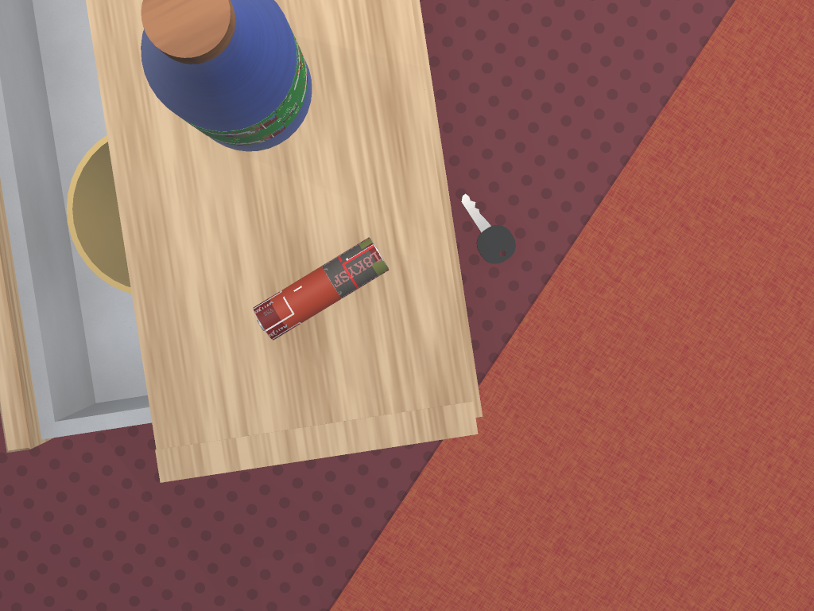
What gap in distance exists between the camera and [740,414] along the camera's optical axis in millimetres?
1919

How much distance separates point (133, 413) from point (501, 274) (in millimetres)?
360

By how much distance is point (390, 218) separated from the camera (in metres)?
0.77

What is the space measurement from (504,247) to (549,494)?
2.839 feet

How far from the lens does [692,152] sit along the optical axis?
6.271ft

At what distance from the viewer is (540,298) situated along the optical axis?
1.92 m

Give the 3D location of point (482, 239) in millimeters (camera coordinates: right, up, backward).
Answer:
(51, 45, -1103)

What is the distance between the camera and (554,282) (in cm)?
191.4

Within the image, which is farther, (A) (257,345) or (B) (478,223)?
(B) (478,223)

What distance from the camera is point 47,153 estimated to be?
902 mm

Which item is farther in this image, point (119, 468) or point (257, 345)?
point (119, 468)

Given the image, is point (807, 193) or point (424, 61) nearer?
point (424, 61)

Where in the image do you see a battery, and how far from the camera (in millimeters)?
(320,289), 757 millimeters

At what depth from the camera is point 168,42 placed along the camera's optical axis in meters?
0.54

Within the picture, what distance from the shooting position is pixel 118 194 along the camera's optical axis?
2.537 feet

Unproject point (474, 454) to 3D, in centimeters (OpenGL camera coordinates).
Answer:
(8.0, -17.7, -191.9)

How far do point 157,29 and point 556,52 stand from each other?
1.962ft

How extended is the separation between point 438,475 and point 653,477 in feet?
0.84
